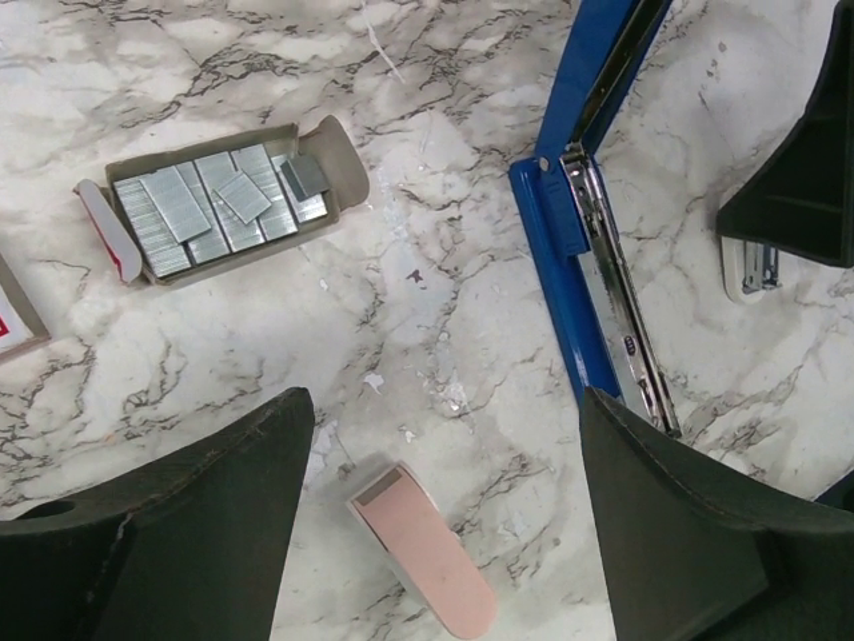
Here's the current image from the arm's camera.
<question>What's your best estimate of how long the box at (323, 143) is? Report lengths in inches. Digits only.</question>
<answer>3.5</answer>
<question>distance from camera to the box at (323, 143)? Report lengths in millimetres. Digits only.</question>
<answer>217</answer>
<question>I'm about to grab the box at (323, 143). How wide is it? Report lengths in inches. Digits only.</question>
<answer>1.7</answer>
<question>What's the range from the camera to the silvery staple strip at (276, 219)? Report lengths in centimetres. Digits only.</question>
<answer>21.3</answer>
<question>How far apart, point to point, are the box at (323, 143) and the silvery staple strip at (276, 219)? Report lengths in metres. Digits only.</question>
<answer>0.034</answer>
